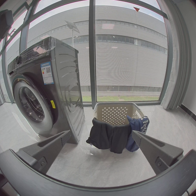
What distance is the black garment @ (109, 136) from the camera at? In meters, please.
0.406
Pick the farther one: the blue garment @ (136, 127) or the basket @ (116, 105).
basket
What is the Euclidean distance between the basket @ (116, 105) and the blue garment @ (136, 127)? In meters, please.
0.293
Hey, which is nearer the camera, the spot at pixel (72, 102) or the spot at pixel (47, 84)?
spot at pixel (47, 84)
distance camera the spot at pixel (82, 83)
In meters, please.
1.078
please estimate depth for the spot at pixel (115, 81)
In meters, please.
1.071
